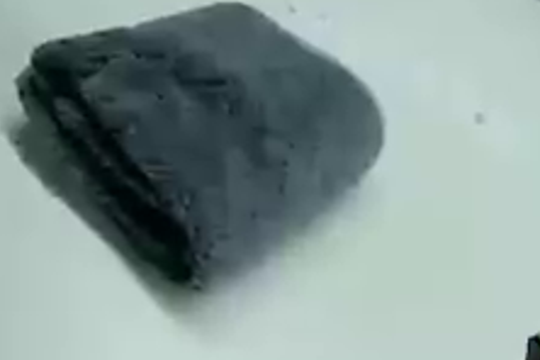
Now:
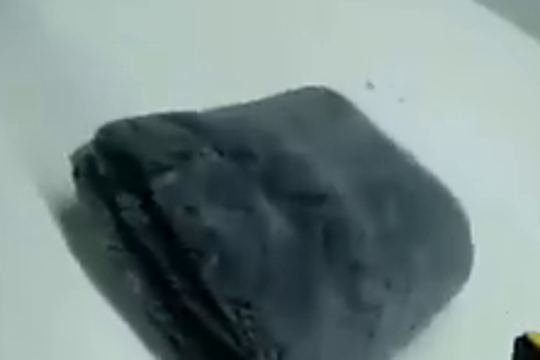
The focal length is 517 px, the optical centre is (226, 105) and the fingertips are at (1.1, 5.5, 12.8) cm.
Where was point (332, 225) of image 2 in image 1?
[236, 102]
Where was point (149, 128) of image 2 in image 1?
[75, 42]
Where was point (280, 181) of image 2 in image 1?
[188, 71]
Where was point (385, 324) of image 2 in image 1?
[294, 180]
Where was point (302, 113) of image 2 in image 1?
[214, 21]
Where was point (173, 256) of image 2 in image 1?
[102, 141]
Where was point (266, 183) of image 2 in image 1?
[176, 74]
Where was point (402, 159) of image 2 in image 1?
[305, 50]
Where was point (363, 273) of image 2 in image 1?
[265, 135]
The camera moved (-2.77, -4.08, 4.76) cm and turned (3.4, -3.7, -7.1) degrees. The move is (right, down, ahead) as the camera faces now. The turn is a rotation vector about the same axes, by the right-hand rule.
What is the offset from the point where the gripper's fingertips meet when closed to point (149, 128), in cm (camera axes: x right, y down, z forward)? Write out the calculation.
In image 1: (75, 42)
Lens distortion: small
Corrected for the turn = (75, 42) rotated by (-3.4, 3.7, 7.1) degrees = (118, 58)
Shift in y = 58 - 128 = -70 px
Pixels from centre = 58 - 105 = -47 px
Depth = (focal length * move down - pixels from centre * move ahead) / shift = (517 * (-4.08) - (-47) * 4.76) / (-70) = (-2109.36 - (-223.72)) / (-70) = -1885.64 / (-70) = 26.9 cm
Right of the camera = (x - centre x) * depth / focal length = (149 - 226) * 26.9 / 517 = -4.0 cm
Down from the camera = (y - centre y) * depth / focal length = (128 - 105) * 26.9 / 517 = 1.2 cm
Offset = (right, down, depth) - fingertips = (-4.0, 1.2, 26.9) - (1.1, 5.5, 12.8) = (-5.1, -4.3, 14.1) cm
If I closed now, would that point be between the fingertips? no
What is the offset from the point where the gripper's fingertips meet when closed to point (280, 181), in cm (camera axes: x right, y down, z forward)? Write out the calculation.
In image 1: (188, 71)
Lens distortion: small
Corrected for the turn = (188, 71) rotated by (-3.4, 3.7, 7.1) degrees = (224, 99)
Shift in y = 99 - 181 = -82 px
Pixels from centre = 99 - 105 = -6 px
Depth = (focal length * move down - pixels from centre * move ahead) / shift = (517 * (-4.08) - (-6) * 4.76) / (-82) = (-2109.36 - (-28.56)) / (-82) = -2080.8 / (-82) = 25.4 cm
Right of the camera = (x - centre x) * depth / focal length = (280 - 226) * 25.4 / 517 = 2.7 cm
Down from the camera = (y - centre y) * depth / focal length = (181 - 105) * 25.4 / 517 = 3.7 cm
Offset = (right, down, depth) - fingertips = (2.7, 3.7, 25.4) - (1.1, 5.5, 12.8) = (1.6, -1.8, 12.6) cm
If I closed now, would that point be between the fingertips? no
